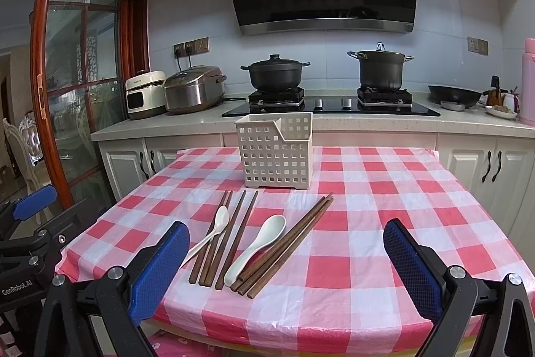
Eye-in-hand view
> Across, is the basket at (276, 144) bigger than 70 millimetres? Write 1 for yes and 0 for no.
1
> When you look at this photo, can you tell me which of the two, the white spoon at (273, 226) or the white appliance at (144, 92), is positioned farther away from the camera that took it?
The white appliance sits farther back.
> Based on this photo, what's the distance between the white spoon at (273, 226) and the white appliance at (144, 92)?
Approximately 1081 millimetres.
